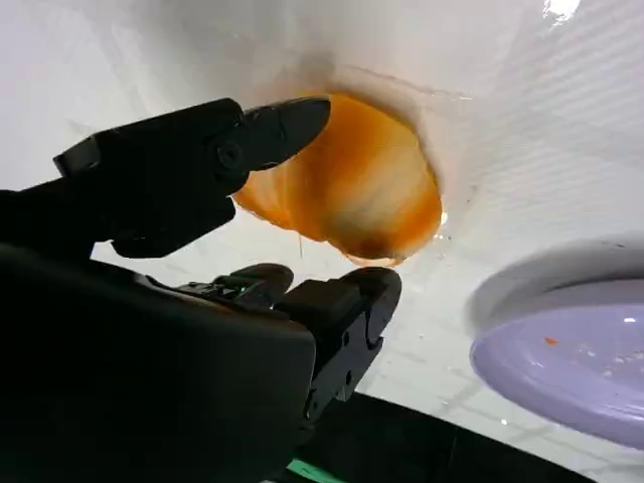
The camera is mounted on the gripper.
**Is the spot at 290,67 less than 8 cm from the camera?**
no

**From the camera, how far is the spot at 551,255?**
18.6 cm

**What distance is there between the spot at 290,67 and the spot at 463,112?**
7.1 cm

